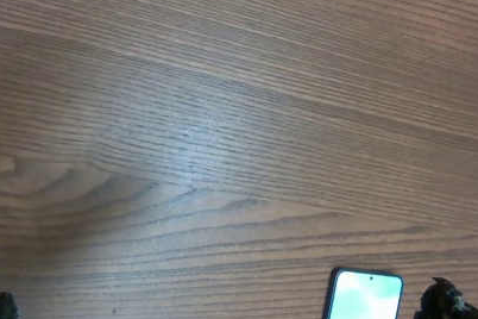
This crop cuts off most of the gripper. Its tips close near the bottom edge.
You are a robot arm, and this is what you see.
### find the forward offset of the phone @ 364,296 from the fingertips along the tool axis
Roughly 0.199 meters

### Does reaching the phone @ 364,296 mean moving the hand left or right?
Right

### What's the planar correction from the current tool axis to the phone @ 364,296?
Right: 0.144 meters, down: 0.181 meters

